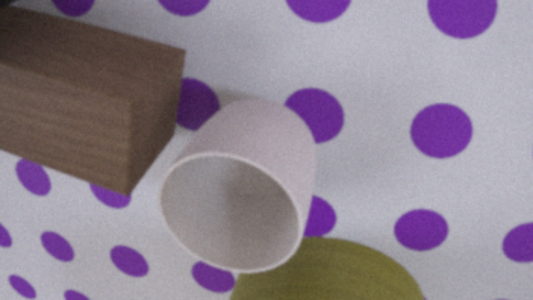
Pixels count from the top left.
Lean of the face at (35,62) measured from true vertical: 1°
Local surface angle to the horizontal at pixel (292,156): 88°
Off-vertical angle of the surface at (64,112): 90°
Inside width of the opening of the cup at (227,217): 46 millimetres
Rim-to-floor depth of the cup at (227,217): 39 millimetres
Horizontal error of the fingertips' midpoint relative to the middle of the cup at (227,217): 24 millimetres
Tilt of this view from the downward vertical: 35°
